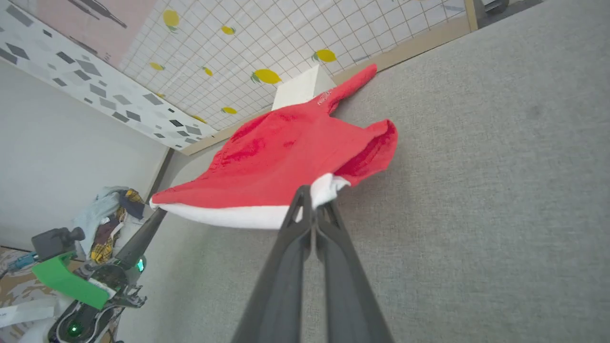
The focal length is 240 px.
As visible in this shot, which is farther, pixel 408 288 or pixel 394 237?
pixel 394 237

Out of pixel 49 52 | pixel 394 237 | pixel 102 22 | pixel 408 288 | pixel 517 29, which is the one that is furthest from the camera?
pixel 49 52

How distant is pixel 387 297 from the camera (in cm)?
18.0

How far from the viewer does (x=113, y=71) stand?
3.432 feet

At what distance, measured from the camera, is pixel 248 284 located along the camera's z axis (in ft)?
0.918

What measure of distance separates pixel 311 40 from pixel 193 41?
44.1 cm

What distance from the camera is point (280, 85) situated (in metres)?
0.987

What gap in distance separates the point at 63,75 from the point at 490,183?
1.704 meters

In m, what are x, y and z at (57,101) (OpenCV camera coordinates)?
(-1.582, -0.440, 1.439)

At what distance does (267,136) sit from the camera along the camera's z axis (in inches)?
14.34

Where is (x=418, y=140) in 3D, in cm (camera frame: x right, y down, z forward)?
(10.8, -2.9, 22.4)

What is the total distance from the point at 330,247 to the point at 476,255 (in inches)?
5.51

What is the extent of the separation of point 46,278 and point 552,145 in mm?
458

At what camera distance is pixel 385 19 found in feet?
2.229

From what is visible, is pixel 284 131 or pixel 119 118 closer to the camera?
pixel 284 131

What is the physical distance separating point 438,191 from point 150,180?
2.178m

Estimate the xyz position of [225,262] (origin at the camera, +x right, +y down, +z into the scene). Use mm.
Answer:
(-109, 127, 326)

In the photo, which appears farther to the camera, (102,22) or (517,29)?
(102,22)

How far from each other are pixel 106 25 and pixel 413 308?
1.223 m

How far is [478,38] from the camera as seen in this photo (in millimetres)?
244

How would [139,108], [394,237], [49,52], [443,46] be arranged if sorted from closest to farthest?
[394,237], [443,46], [49,52], [139,108]

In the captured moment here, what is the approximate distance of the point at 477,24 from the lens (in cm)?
63.6

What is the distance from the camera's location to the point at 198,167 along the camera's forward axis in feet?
1.901
